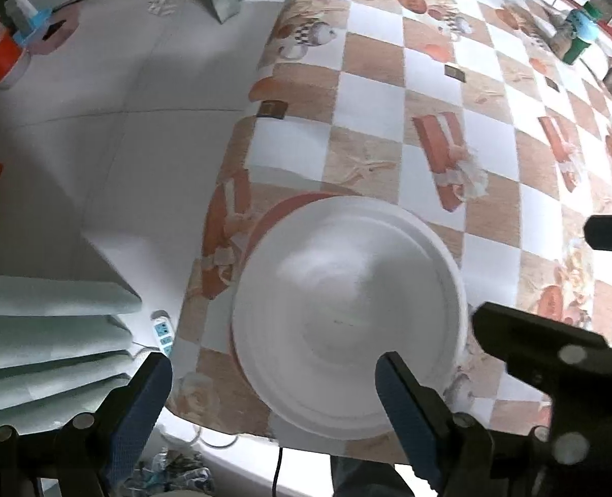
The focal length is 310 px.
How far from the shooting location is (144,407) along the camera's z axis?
76 millimetres

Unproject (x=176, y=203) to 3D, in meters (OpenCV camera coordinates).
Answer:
(-0.363, -0.133, 0.825)

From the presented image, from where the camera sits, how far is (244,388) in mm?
212

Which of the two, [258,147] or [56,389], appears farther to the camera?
[56,389]

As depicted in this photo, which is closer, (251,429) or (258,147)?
(251,429)

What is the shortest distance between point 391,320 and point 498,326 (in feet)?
0.462

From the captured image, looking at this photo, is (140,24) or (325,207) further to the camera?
(140,24)

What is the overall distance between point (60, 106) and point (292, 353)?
1.427 m

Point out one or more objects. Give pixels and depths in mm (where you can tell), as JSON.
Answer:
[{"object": "white bowl", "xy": [347, 315], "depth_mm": 219}, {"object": "power strip", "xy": [164, 332], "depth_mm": 753}, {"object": "pink plate", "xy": [276, 218]}, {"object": "green cup", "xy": [580, 35]}, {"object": "checkered tan-and-white cloth", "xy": [433, 81], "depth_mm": 267}]

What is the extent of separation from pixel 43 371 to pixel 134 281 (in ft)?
1.341

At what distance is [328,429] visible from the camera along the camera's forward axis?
18.1 centimetres

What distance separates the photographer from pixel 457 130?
0.256m

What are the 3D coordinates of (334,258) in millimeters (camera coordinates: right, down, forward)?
(20, 7, 218)

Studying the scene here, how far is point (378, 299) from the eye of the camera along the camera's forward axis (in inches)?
8.62

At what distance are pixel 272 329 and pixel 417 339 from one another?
10.3cm

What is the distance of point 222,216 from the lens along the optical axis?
9.30 inches

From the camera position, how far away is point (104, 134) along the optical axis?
882 mm

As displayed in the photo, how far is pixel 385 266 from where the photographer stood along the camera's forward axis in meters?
0.216
